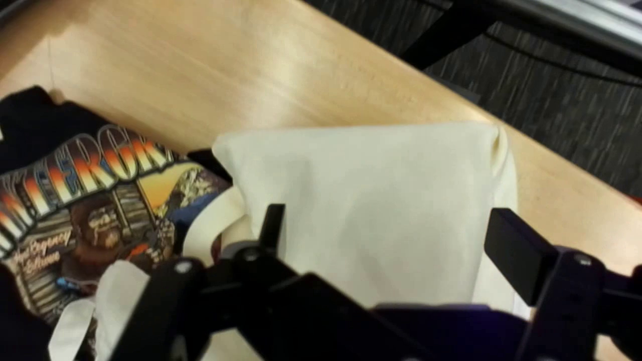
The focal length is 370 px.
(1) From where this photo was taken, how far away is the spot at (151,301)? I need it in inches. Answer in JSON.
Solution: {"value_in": 3.6}
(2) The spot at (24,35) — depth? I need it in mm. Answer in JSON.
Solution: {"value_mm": 342}
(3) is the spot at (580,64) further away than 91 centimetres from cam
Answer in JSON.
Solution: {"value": true}
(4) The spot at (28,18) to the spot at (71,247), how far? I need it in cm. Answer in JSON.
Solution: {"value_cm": 21.7}
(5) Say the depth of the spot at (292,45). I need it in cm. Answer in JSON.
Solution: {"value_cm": 34.3}
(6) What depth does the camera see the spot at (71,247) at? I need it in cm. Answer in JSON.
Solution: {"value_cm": 31.4}
